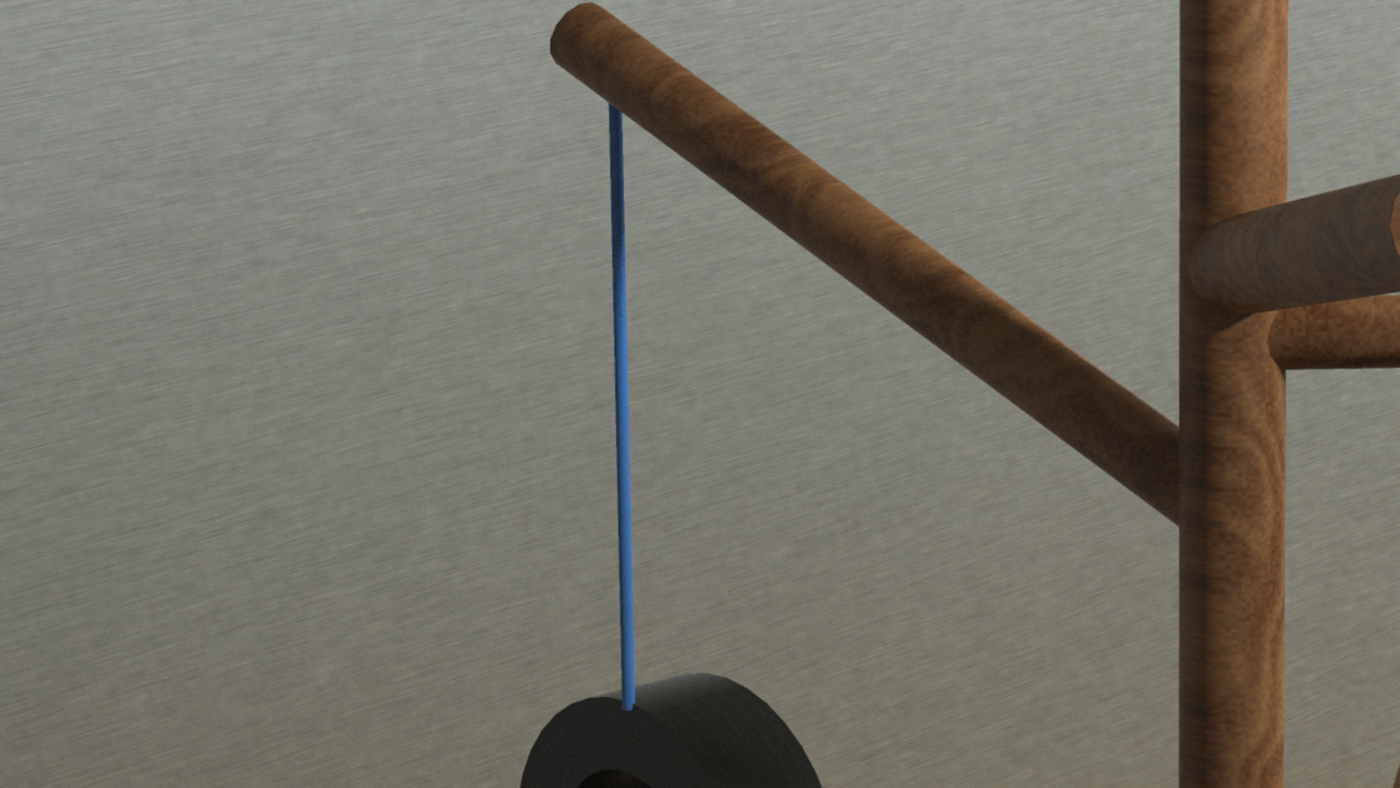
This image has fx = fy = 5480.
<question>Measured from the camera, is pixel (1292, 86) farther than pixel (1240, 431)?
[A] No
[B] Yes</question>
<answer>[B]</answer>
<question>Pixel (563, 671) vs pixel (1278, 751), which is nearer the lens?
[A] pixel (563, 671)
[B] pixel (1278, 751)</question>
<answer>[B]</answer>
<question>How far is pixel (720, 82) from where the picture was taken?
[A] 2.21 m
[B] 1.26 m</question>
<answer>[B]</answer>
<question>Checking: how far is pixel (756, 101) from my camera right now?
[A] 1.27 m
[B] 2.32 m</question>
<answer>[A]</answer>
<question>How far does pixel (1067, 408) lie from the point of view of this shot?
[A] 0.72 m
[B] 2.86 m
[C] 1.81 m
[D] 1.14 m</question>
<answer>[A]</answer>
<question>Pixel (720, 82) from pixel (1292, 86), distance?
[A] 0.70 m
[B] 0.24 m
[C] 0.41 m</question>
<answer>[B]</answer>
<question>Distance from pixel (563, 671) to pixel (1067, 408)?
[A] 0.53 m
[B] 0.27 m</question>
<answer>[A]</answer>
